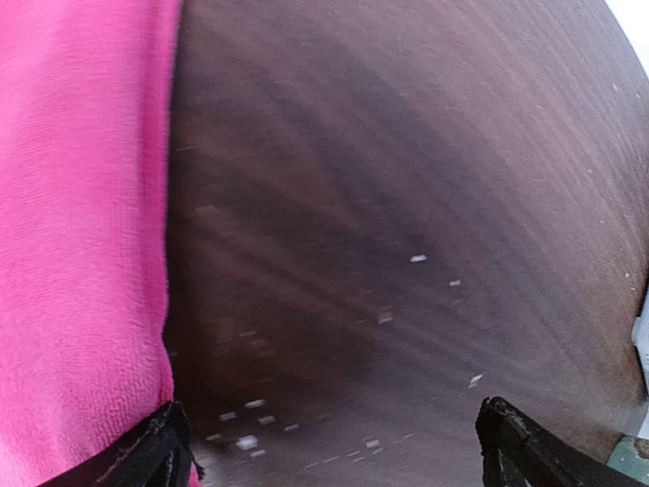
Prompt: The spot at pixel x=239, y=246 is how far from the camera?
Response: 10 cm.

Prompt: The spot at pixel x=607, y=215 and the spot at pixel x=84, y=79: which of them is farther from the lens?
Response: The spot at pixel x=607, y=215.

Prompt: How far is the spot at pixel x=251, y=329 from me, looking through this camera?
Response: 10 cm.

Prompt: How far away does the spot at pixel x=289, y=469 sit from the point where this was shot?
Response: 11 cm.

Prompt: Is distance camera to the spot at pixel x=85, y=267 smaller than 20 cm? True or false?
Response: True.

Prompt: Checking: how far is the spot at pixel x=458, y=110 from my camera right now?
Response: 14 cm.

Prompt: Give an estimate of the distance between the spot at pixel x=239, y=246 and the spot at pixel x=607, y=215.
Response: 25 cm.

